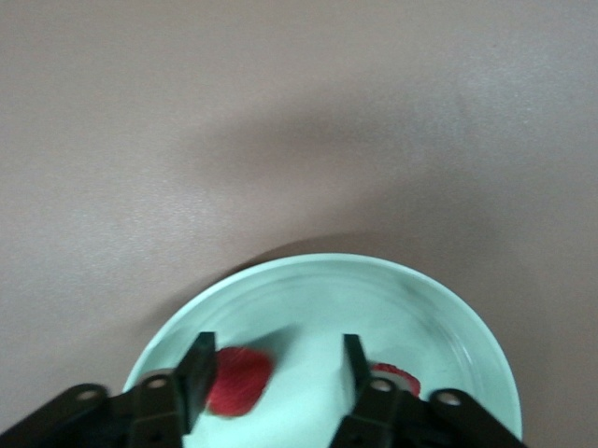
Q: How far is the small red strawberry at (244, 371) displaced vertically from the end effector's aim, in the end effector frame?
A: 0.4 centimetres down
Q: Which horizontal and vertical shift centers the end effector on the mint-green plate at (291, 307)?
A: 0.5 centimetres to the right / 2.0 centimetres up
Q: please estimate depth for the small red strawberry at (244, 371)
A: 16.6 centimetres
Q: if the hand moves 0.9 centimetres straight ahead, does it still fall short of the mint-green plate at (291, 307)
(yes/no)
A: Yes
